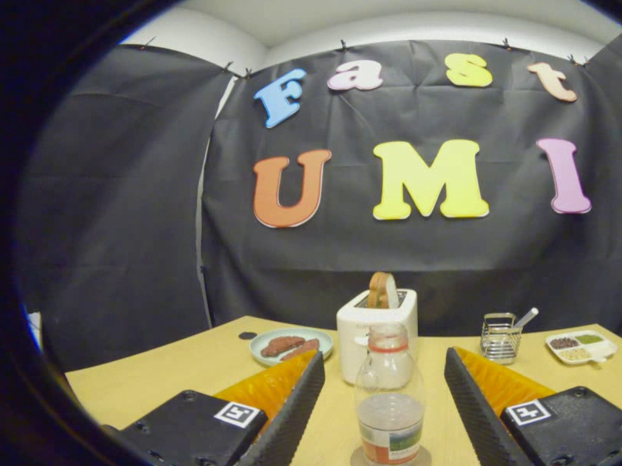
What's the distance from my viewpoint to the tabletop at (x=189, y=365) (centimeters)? 45.0 cm
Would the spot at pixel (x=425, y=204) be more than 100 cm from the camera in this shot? no
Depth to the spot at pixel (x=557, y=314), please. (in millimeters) 425 mm
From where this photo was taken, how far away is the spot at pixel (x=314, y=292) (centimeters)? 78.5 cm
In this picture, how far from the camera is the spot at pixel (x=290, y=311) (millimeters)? 825 mm
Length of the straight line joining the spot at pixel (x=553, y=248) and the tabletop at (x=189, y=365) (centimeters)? 99.7 cm
